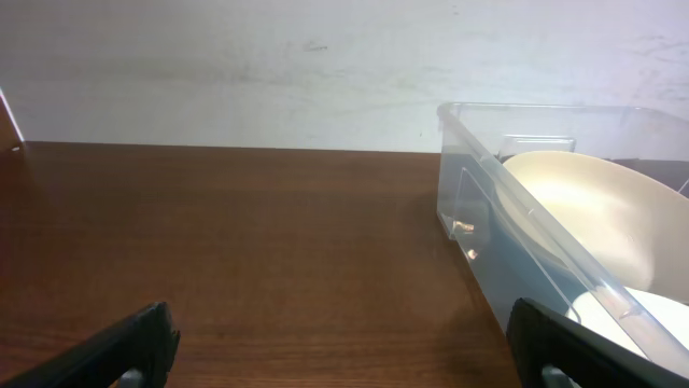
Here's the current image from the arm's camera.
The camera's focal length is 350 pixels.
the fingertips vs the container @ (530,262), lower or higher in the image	Lower.
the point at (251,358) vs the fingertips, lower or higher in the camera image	Lower.
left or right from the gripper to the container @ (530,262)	Right.
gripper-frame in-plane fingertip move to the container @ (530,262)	Right by 5.2in and down by 3.1in.
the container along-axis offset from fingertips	5.1in.
